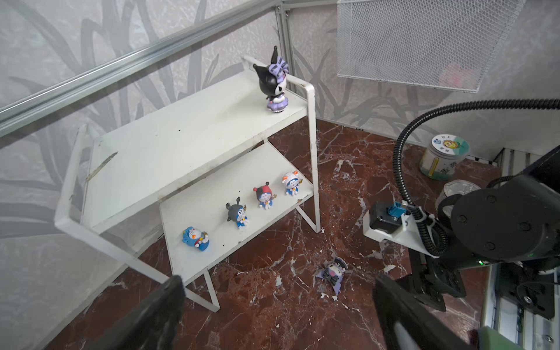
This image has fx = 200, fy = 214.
range to the point at (385, 276) - 8.8cm
camera-to-point at (151, 317) distance - 7.2cm
the point at (400, 205) / the point at (330, 195) distance - 31.9cm
nearer of the point at (330, 195) and the point at (400, 205) - the point at (400, 205)
the point at (140, 269) distance from lens - 25.0cm
viewer distance to the point at (146, 274) - 26.0cm
the point at (348, 144) camera range - 69.3cm
